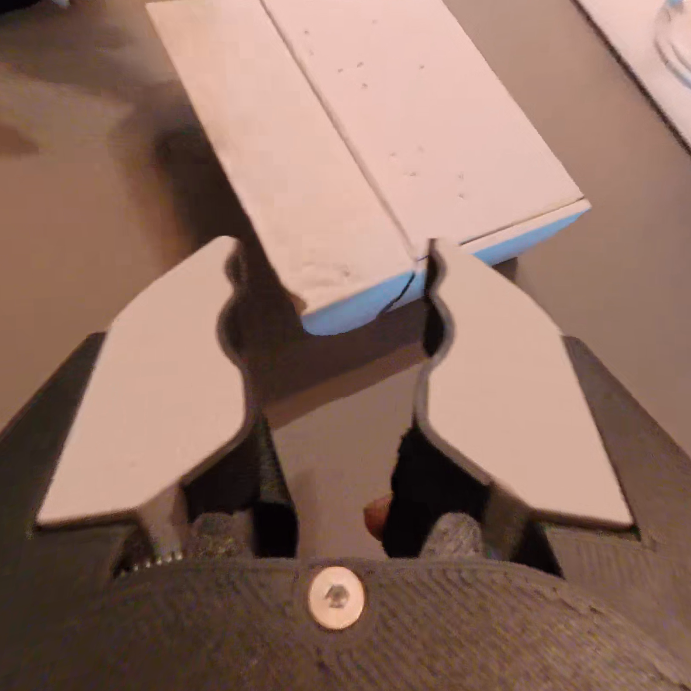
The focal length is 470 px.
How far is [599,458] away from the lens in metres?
0.07

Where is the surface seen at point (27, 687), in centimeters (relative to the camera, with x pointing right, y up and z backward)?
(-2.9, -3.0, -4.8)

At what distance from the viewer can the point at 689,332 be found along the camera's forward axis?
28.4cm

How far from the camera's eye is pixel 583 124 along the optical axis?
1.038ft

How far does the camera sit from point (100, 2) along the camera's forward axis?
22.9 centimetres

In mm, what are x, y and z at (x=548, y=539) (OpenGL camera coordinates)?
(25, -23, -65)

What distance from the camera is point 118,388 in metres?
0.08

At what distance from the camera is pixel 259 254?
21.7 cm

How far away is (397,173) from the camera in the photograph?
185mm

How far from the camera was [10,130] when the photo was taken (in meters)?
0.20

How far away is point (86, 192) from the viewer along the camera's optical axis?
0.659 feet
